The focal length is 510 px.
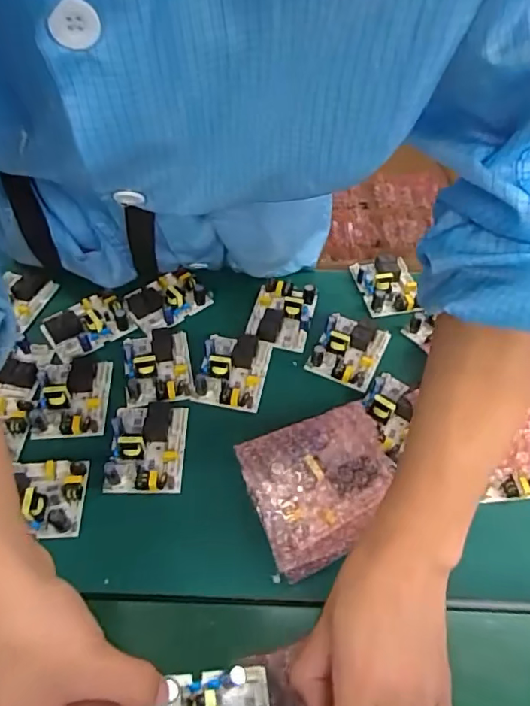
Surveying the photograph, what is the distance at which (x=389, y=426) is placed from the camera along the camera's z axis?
452 millimetres

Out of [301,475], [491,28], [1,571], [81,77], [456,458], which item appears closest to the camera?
[491,28]

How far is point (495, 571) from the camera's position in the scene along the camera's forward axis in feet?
1.306

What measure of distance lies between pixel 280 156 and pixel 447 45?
0.330ft

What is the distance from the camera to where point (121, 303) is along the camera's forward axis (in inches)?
20.80

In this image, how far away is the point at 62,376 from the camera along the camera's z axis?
0.478 m

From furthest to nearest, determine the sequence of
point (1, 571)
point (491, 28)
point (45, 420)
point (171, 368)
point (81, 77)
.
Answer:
point (171, 368) > point (45, 420) > point (1, 571) > point (81, 77) > point (491, 28)

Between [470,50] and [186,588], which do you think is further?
[186,588]

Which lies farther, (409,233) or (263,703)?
(409,233)

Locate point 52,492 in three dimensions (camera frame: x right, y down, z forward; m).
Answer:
(-0.171, 0.112, 0.406)

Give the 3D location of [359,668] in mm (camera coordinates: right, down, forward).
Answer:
(51, 169, 276)

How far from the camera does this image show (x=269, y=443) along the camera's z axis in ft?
1.251

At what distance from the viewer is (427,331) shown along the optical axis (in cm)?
51.8

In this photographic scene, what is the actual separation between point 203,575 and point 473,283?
11.42 inches

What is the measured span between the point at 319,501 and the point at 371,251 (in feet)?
2.107

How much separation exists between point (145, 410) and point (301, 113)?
0.296 metres

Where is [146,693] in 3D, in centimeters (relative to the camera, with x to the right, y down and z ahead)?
(-6.1, 17.4, 26.1)

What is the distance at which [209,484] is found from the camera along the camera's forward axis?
438 millimetres

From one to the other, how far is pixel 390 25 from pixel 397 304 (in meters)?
0.361

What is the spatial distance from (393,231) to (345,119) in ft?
2.494

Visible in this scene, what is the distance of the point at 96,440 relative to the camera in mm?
435

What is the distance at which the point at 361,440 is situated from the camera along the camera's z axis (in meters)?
0.386

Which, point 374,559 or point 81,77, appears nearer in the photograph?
point 81,77
